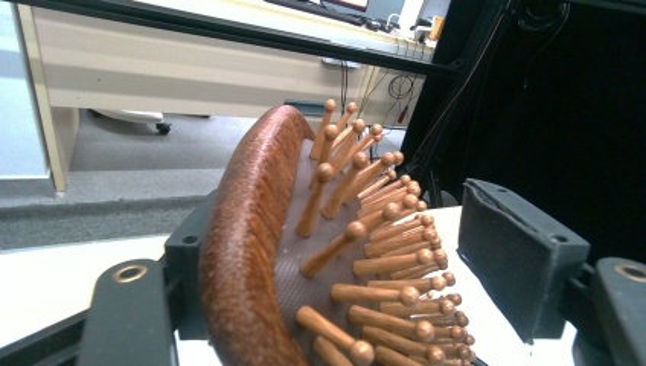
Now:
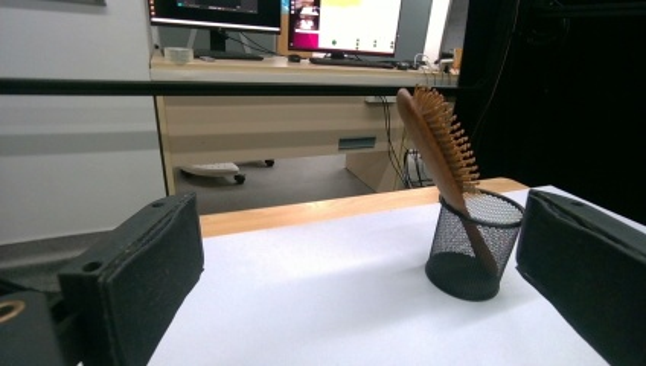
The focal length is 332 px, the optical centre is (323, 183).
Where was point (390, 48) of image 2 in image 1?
[363, 1]
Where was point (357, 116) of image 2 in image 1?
[308, 77]
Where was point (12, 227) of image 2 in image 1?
out of view
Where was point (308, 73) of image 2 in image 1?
[254, 12]
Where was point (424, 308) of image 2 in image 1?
out of view
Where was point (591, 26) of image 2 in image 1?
[593, 19]
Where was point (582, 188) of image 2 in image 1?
[538, 201]
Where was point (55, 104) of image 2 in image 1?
out of view
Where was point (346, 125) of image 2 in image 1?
[295, 86]
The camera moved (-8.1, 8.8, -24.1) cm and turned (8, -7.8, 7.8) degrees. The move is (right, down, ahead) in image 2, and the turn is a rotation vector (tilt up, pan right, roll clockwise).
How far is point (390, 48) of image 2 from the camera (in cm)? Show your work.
In image 1: (363, 1)
Lens distortion: small
Without the rotation = (363, 1) rotated by (-8, 7.8, -7.8) degrees = (384, 48)
Disparity in x = 384 − 390 = -6 px, too small to triangulate
Depth by eye ≈ 186.7 cm
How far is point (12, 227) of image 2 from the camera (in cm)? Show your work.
In image 1: out of view, so can't triangulate
Depth by eye ≈ 123.6 cm
